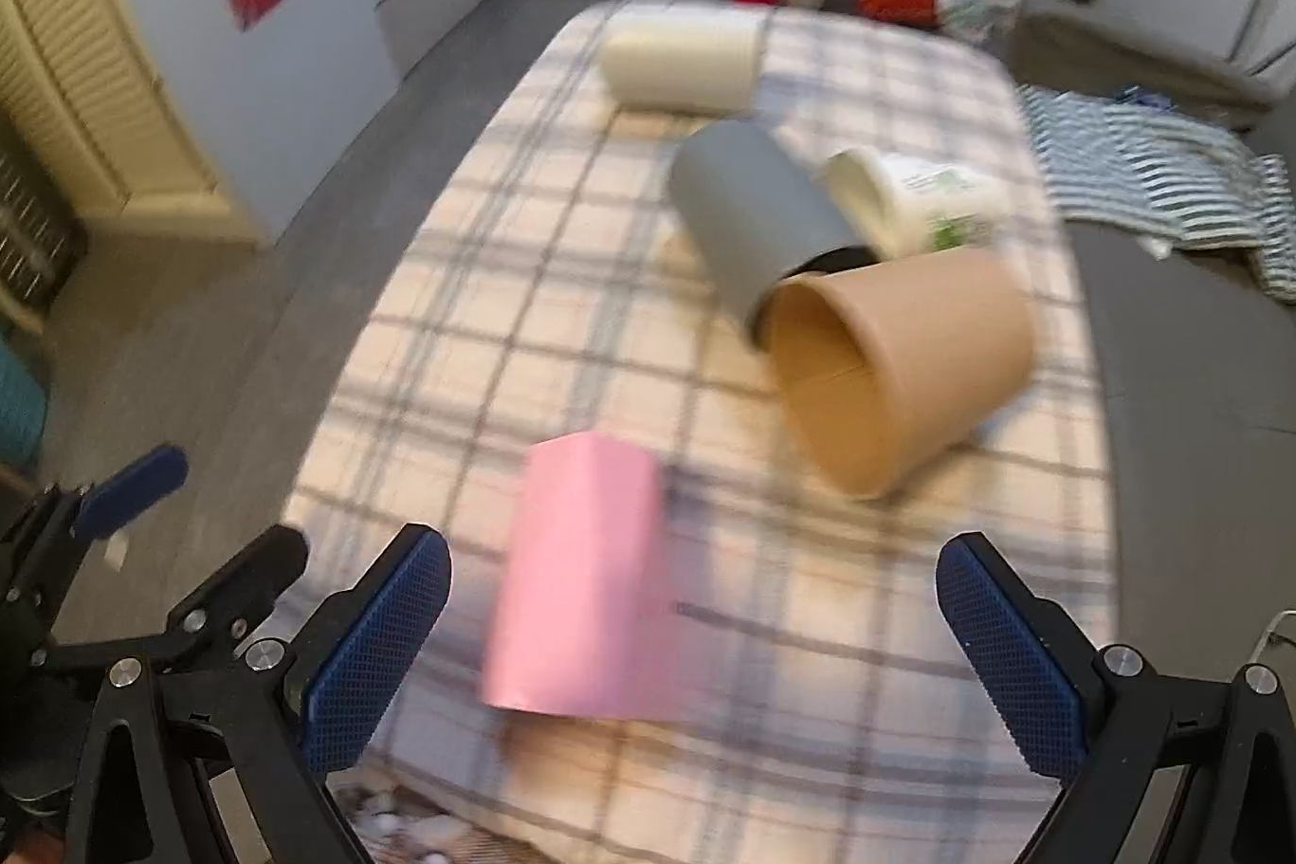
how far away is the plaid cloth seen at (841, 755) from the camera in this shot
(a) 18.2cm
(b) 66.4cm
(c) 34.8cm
(a)

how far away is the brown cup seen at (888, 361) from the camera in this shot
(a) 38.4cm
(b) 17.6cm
(b)

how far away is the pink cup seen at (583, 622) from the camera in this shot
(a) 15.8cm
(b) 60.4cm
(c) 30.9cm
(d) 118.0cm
(a)

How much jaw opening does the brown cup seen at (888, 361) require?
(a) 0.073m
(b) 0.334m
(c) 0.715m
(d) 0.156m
(a)

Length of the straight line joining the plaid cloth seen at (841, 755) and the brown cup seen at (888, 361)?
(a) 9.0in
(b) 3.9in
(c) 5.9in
(c)

